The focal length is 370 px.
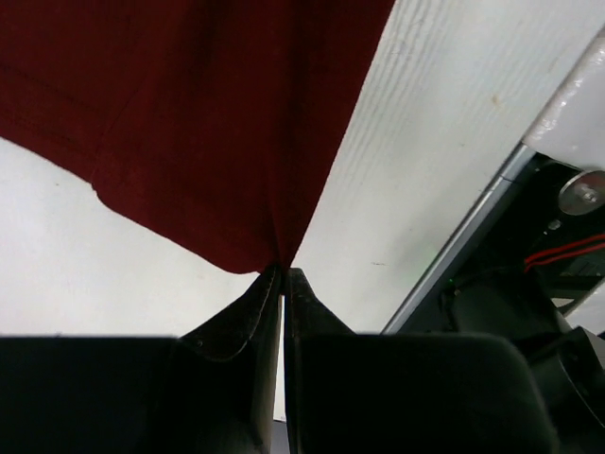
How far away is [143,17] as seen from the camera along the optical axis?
0.530 ft

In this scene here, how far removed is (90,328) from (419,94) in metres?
0.294

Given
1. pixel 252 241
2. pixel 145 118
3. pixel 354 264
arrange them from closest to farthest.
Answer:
pixel 145 118, pixel 252 241, pixel 354 264

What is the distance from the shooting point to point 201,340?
0.250 ft

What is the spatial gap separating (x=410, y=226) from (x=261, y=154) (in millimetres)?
105

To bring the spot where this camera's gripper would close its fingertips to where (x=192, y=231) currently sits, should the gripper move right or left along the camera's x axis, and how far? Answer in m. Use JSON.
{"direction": "left", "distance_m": 0.058}

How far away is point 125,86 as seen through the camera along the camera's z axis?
0.181 metres

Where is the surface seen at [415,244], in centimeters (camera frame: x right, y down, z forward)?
(7.7, 0.7, 24.1)

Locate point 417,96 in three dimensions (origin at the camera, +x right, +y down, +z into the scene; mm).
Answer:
(60, -69, 184)

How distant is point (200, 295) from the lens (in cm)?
27.1

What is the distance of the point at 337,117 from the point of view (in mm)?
178

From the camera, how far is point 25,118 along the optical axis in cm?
18.9

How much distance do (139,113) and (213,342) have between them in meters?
0.153

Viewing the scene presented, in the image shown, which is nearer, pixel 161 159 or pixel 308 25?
pixel 308 25

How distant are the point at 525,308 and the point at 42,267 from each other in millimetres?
316

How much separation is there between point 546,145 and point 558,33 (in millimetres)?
56

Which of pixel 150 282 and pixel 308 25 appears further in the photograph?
pixel 150 282

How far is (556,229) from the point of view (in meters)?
0.232

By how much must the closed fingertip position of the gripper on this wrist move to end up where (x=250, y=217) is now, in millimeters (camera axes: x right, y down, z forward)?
(-22, -26, 62)

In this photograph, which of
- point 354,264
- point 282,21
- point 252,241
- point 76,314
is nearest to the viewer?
point 282,21

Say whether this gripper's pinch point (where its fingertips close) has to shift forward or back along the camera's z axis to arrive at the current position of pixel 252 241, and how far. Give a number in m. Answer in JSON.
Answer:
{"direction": "forward", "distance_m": 0.069}

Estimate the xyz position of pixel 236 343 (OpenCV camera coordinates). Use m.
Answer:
(-0.012, 0.022, 0.073)

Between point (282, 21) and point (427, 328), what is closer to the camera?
point (282, 21)

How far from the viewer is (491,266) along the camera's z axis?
0.244 meters

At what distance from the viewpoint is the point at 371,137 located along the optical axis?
0.197 metres

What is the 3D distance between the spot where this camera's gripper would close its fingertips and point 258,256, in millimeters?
77

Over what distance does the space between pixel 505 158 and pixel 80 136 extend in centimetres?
23.2
